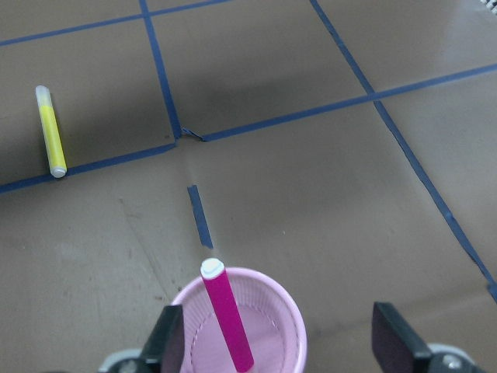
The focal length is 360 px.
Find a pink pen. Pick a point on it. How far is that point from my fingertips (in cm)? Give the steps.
Where the fingertips would meet: at (277, 319), depth: about 16.0 cm
Pink pen: at (214, 276), depth: about 21.5 cm
Forward = object depth - fingertip depth = 21.5 - 16.0 = 5.5 cm
Right of the fingertips: about -3.4 cm
Down from the fingertips: about -0.5 cm
Straight-line distance = sqrt(forward^2 + right^2 + down^2) = sqrt(5.5^2 + (-3.4)^2 + (-0.5)^2) = 6.5 cm
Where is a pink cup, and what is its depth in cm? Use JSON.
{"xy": [269, 314], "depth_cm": 27.2}
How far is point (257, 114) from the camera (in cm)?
42.6
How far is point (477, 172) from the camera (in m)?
0.387
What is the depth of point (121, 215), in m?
0.364
